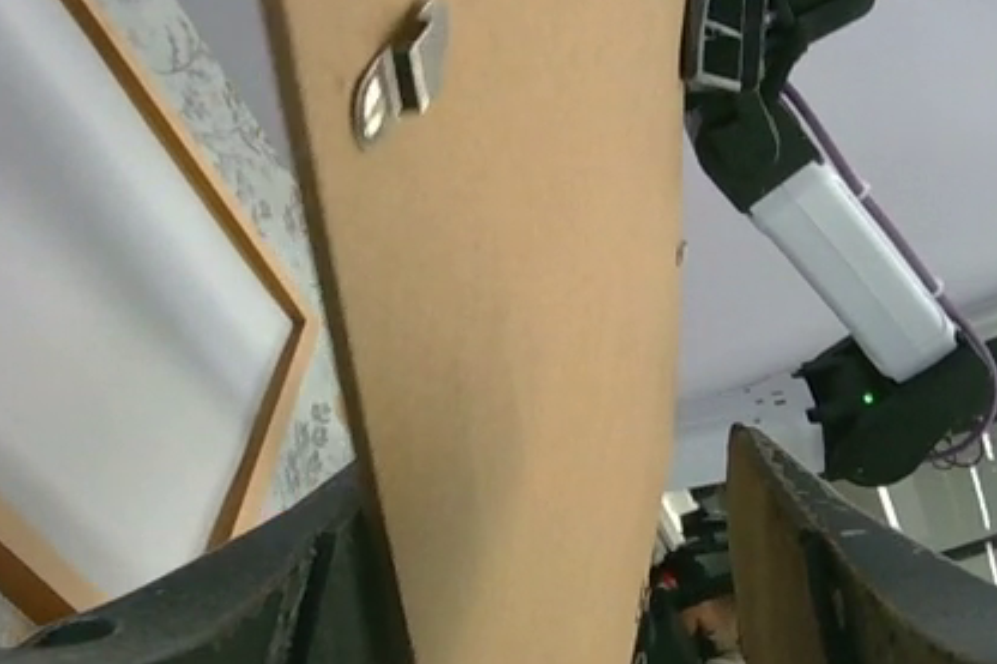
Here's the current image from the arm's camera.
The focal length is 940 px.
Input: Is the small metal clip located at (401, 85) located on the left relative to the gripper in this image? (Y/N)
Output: Y
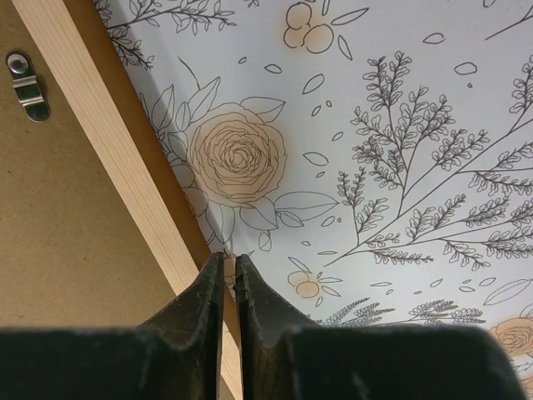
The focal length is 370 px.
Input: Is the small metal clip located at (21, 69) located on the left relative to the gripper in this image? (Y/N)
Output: Y
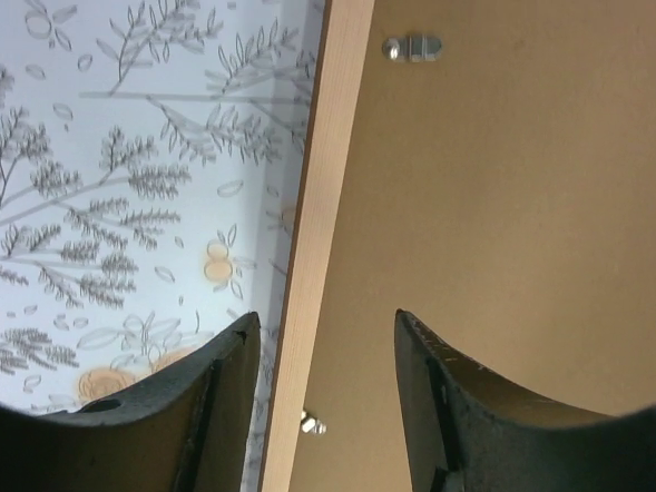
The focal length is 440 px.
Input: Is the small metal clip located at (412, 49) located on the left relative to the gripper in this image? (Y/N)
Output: N
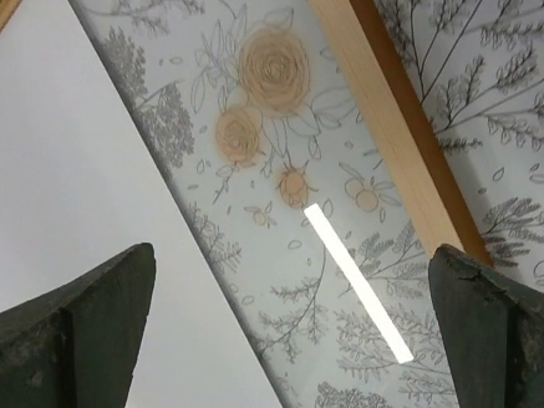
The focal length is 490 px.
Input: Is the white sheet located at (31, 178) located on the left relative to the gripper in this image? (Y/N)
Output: Y
